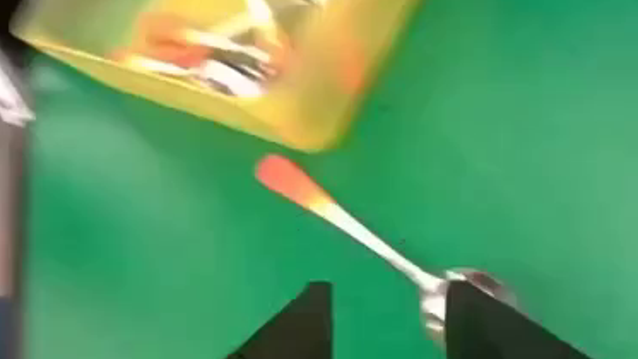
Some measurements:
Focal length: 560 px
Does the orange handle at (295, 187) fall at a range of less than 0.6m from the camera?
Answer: yes
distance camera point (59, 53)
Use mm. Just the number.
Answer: 385
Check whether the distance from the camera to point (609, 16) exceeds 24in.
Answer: no
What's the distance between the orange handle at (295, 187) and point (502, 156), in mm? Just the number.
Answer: 110
